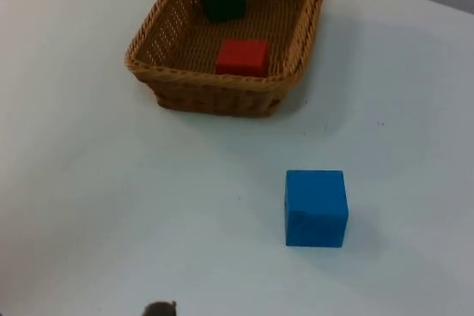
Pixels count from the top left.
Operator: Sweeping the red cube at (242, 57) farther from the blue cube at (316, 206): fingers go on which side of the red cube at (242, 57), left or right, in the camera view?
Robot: Right
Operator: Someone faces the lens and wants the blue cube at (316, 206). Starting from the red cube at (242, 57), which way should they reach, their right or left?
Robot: Left
